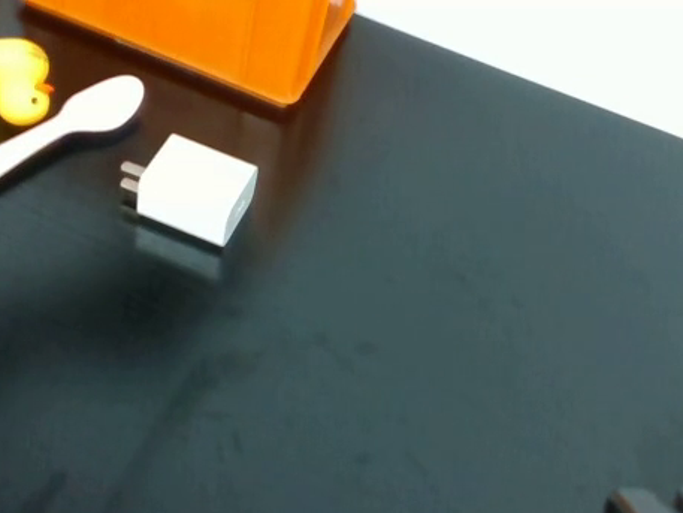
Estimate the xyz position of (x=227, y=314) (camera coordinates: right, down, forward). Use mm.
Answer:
(-61, 31, 481)

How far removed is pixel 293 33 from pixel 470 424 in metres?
0.263

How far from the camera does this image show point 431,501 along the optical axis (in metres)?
0.434

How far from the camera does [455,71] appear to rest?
27.01 inches

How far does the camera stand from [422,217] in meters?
0.570

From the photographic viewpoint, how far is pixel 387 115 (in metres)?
0.632

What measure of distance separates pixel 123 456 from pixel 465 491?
166 millimetres

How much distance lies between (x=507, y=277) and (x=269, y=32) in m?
0.210

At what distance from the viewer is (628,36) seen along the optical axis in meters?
0.662

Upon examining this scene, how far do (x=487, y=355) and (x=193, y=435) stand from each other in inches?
6.85

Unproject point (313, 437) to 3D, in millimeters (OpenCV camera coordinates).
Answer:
(-14, 89, 441)

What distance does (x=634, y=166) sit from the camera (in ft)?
2.152

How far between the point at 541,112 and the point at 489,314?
0.211 m

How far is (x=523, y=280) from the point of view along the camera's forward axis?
1.812 ft

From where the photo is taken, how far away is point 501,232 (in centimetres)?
57.7

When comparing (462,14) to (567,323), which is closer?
(567,323)

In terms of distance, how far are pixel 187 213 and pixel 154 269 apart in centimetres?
3.7

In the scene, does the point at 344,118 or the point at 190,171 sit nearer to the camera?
the point at 190,171

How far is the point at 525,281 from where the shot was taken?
21.72 inches

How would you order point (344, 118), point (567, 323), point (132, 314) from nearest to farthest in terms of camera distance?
point (132, 314)
point (567, 323)
point (344, 118)

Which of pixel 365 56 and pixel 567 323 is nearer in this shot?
pixel 567 323

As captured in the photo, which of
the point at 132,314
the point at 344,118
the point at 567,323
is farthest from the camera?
the point at 344,118

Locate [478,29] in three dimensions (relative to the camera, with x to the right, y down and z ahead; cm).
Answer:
(10.1, -16.8, 69.1)
